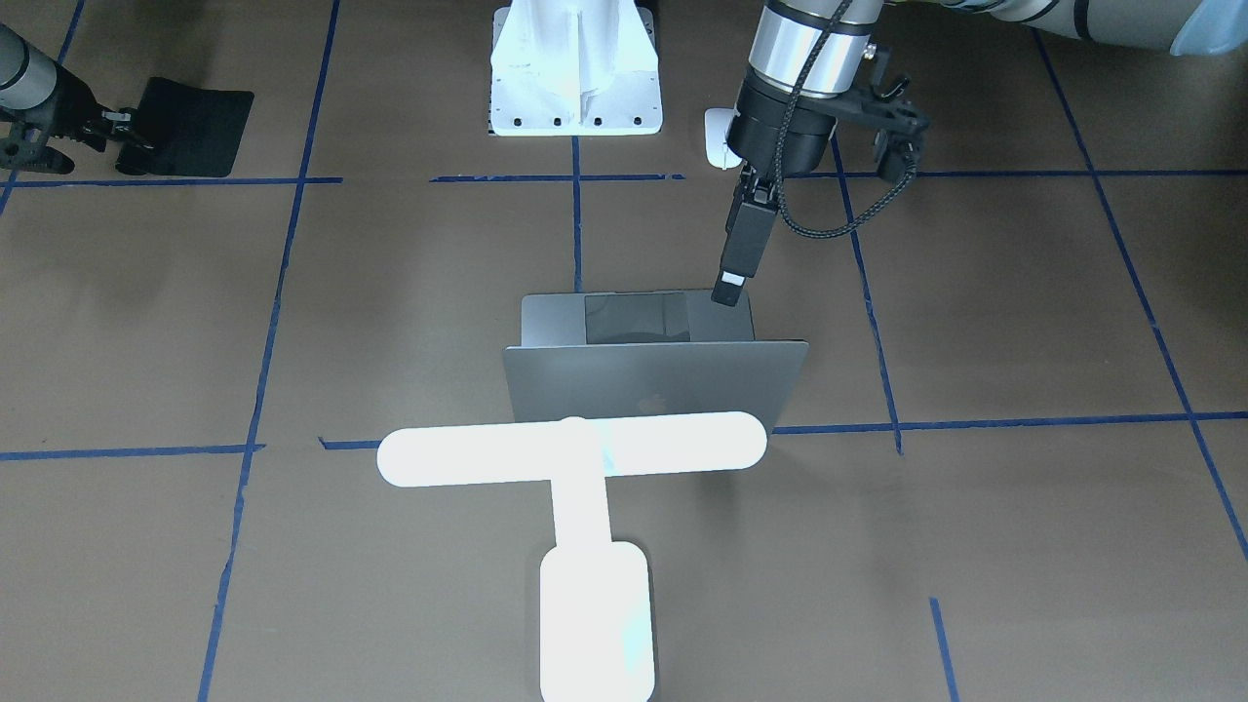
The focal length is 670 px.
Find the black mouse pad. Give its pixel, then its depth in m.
(177, 129), 0.997 m
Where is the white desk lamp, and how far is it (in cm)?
(596, 637), 42.4 cm
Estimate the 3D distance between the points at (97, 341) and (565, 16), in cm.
73.7
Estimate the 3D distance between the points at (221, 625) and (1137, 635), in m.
1.025
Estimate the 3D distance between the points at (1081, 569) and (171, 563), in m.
1.050
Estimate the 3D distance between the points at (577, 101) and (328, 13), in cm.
47.5
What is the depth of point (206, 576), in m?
0.752
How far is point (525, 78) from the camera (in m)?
1.056
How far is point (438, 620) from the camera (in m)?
0.745
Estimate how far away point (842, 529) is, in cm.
80.6
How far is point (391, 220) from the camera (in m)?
0.956
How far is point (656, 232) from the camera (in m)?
0.965
